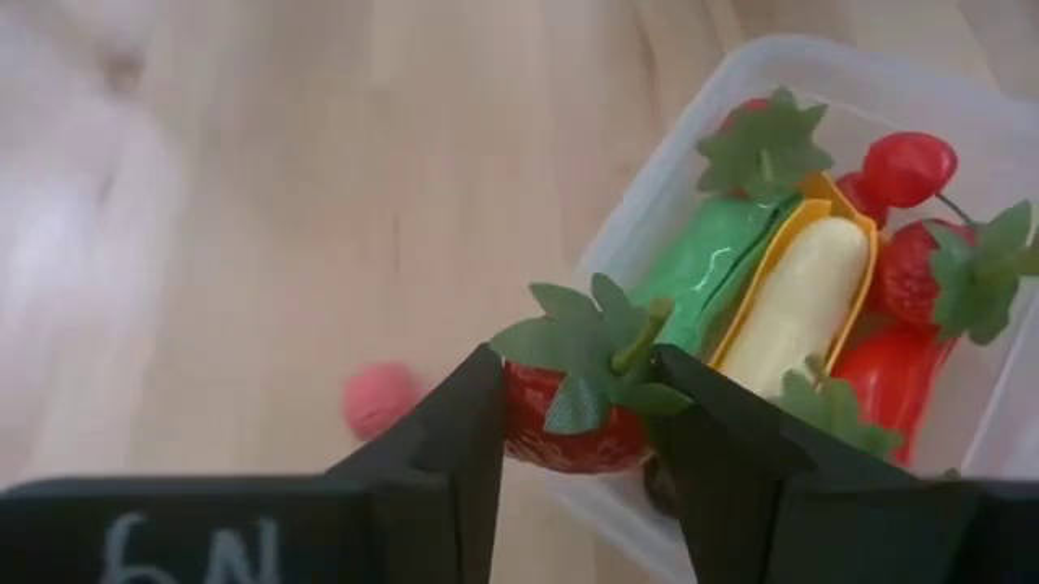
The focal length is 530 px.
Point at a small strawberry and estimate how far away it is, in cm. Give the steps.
Location: (575, 351)
Edge pixels: (578, 292), (604, 471)
Size in pixels = √((604 − 578)² + (471 − 292)²) = 181 px
Actual size ≈ 3.4 cm
Distance from the camera = focal length × actual size ÷ size in pixels = 530 × 3.4 ÷ 181 = 10.0 cm
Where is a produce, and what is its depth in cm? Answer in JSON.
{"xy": [802, 302], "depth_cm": 17.0}
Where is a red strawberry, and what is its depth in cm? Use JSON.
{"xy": [607, 448], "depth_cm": 9.3}
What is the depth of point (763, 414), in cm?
7.3
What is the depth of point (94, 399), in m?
0.230
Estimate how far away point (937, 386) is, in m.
0.169
